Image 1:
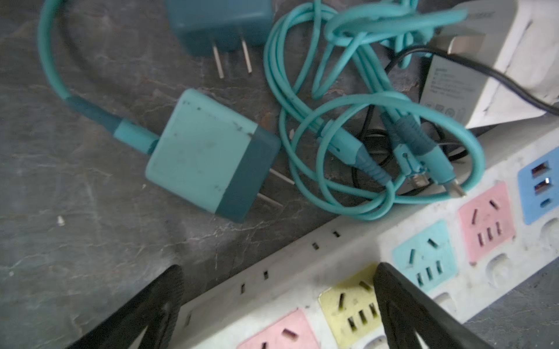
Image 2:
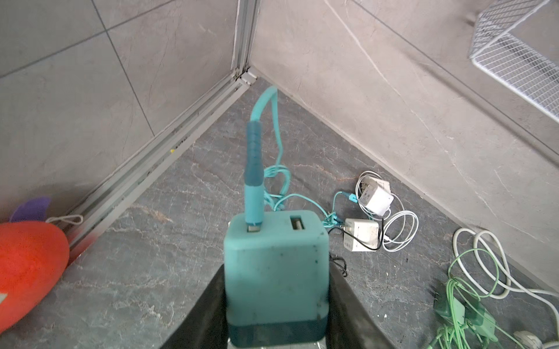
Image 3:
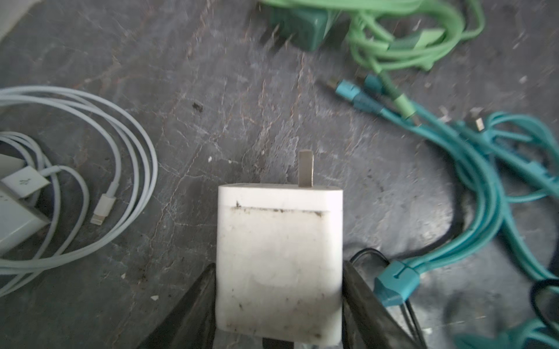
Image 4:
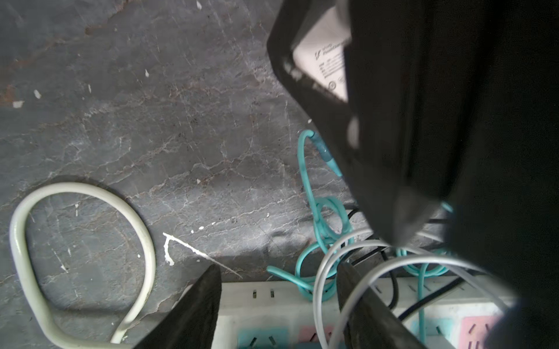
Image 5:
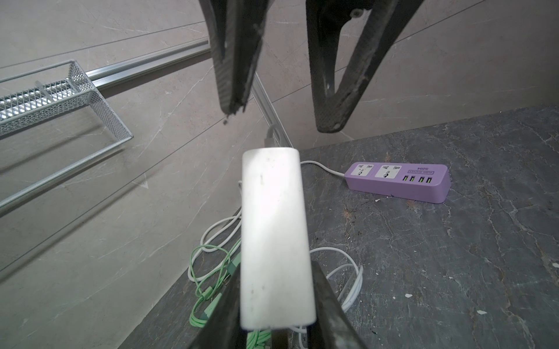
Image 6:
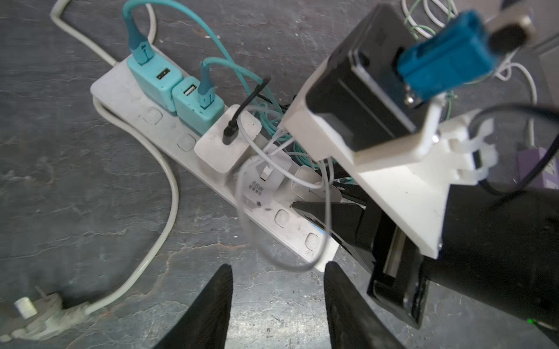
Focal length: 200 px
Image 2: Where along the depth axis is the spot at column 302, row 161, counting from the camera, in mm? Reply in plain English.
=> Relative to the camera, the spot at column 302, row 161 sits at a depth of 449 mm.
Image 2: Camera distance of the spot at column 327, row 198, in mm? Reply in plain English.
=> In camera coordinates, the spot at column 327, row 198 has a depth of 430 mm.
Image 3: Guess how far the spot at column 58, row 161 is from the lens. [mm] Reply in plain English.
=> The z-distance from the camera to the spot at column 58, row 161 is 138 mm.
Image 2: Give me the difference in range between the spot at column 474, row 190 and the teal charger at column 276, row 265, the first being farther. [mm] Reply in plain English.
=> Along the optical axis, the spot at column 474, row 190 is offset behind the teal charger at column 276, row 265 by 395 mm.
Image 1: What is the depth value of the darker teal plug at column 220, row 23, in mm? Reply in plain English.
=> The distance from the camera to the darker teal plug at column 220, row 23 comes out to 78 mm.
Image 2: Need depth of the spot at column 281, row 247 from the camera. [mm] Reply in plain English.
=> The range from the camera to the spot at column 281, row 247 is 70 mm.
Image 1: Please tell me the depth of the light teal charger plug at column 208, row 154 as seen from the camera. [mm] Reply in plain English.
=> Seen from the camera, the light teal charger plug at column 208, row 154 lies at a depth of 81 mm.
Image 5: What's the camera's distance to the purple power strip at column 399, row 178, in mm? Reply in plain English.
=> The camera is separated from the purple power strip at column 399, row 178 by 317 mm.
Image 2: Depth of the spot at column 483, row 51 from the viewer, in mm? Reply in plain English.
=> The estimated depth of the spot at column 483, row 51 from the camera is 233 mm.
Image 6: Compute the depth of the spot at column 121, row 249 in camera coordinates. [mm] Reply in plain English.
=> The distance between the lens and the spot at column 121, row 249 is 192 mm.
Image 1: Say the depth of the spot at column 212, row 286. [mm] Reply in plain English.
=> Measured from the camera, the spot at column 212, row 286 is 113 mm away.
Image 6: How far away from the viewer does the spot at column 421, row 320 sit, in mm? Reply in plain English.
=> By my estimate, the spot at column 421, row 320 is 112 mm from the camera.
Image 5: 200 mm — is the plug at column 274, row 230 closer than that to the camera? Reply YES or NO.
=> YES
